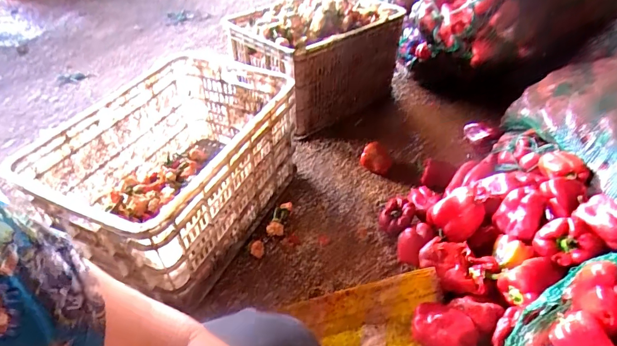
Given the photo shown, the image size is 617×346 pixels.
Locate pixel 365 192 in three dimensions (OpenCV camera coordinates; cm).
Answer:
(15.2, 5.2, 106.8)

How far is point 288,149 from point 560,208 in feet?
2.003

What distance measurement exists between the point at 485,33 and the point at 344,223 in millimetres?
700

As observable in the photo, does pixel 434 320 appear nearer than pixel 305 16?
Yes

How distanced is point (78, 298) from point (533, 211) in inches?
32.02

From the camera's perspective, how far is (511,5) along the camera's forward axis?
3.650 ft

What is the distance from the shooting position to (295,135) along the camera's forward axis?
1212 millimetres

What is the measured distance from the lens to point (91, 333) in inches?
8.21

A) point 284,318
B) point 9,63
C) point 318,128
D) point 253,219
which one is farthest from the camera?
point 9,63

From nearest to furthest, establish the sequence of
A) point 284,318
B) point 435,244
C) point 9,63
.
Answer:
point 284,318, point 435,244, point 9,63

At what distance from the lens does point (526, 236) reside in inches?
31.58

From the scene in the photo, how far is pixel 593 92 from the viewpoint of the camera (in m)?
0.972

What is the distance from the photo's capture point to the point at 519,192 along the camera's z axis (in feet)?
2.656

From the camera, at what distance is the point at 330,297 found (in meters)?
0.794

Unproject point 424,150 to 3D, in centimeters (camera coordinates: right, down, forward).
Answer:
(35.6, -7.0, 122.8)

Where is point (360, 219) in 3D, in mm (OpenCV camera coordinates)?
(131, 116, 1004)

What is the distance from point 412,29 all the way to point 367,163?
53.9cm

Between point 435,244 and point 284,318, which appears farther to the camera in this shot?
point 435,244

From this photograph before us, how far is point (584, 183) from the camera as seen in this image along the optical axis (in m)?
0.822

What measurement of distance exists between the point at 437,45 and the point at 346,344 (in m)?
0.873

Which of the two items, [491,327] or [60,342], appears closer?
[60,342]

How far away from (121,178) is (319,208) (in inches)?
19.05

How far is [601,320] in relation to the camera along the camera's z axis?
579 mm
